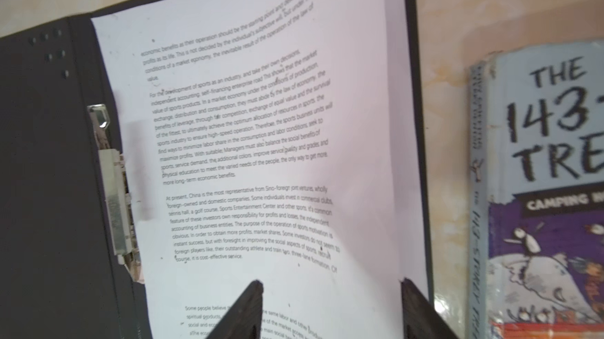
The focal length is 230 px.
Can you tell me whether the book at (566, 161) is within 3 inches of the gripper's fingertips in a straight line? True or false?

False

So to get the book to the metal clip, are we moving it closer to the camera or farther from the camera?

Farther

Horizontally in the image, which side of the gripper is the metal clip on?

Left

